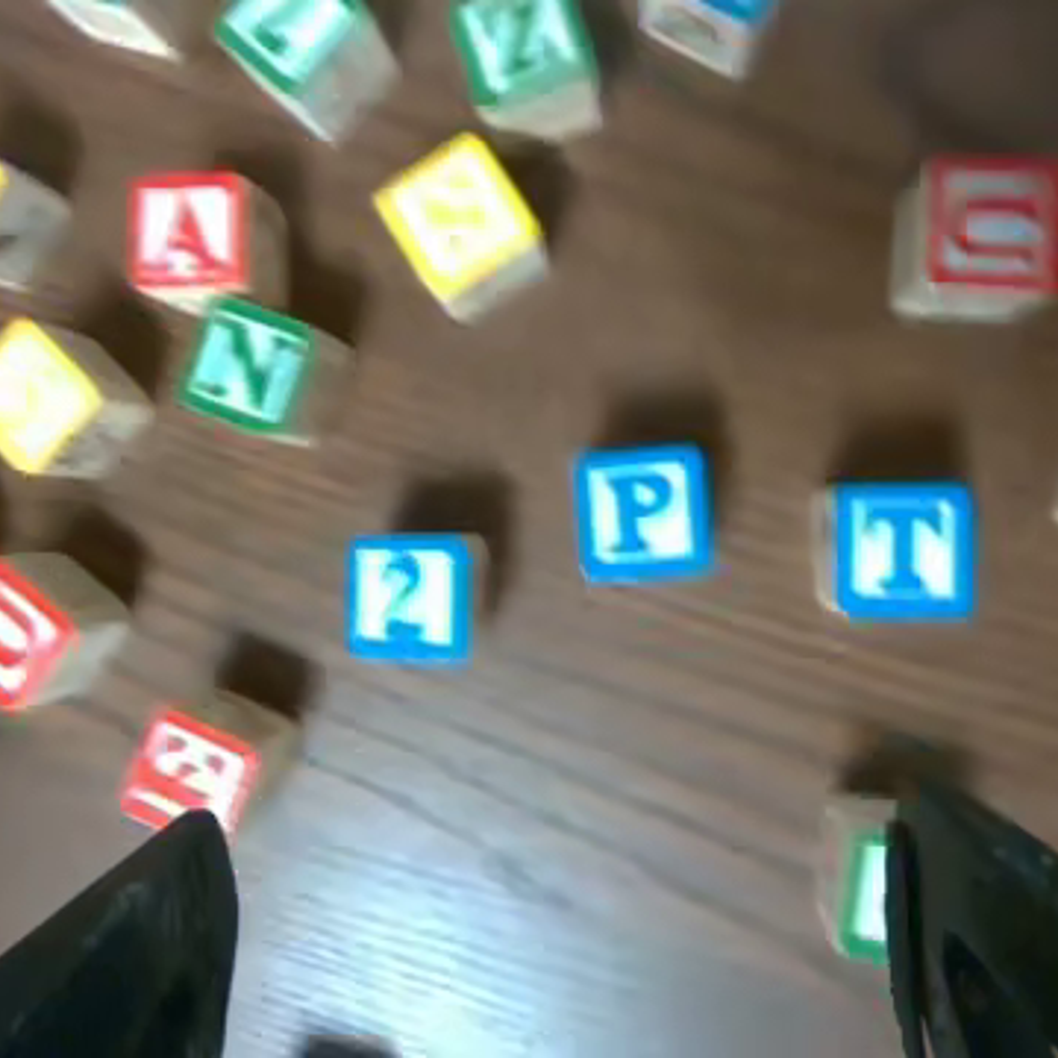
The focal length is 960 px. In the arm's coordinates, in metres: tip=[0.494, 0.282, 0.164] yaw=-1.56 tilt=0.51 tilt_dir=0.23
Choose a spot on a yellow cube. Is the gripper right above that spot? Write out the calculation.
Yellow cube: at (456, 210)
Spot straight below the gripper: (609, 693)
Error right in the image: about -0.035 m
Error up in the image: about 0.119 m
Image right, in the arm's axes = (cos(yaw), sin(yaw)) = (cos(-1.56), sin(-1.56)) = (0.011, -1.000)
Image up, in the arm's axes = (-sin(yaw), cos(yaw)) = (1.000, 0.011)
Move = error right * image right + error up * image up = -0.035 * (0.011, -1.000) + 0.119 * (1.000, 0.011) = (0.119, 0.036) m
Target = tip + move = (0.494, 0.282) + (0.119, 0.036) = (0.613, 0.318) m
Length of the move = sqrt(0.119^2 + 0.036^2) = 0.124 m
Lined up (within 0.02 m)? 0.124 >= 0.02, so no
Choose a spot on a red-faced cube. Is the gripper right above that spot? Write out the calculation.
Red-faced cube: at (985, 221)
Spot straight below the gripper: (609, 693)
Error right in the image: about 0.087 m
Error up in the image: about 0.113 m
Image right, in the arm's axes = (cos(yaw), sin(yaw)) = (cos(-1.56), sin(-1.56)) = (0.011, -1.000)
Image up, in the arm's axes = (-sin(yaw), cos(yaw)) = (1.000, 0.011)
Move = error right * image right + error up * image up = 0.087 * (0.011, -1.000) + 0.113 * (1.000, 0.011) = (0.114, -0.086) m
Target = tip + move = (0.494, 0.282) + (0.114, -0.086) = (0.608, 0.196) m
Length of the move = sqrt(0.114^2 + (-0.086)^2) = 0.143 m
Lined up (within 0.02 m)? 0.143 >= 0.02, so no
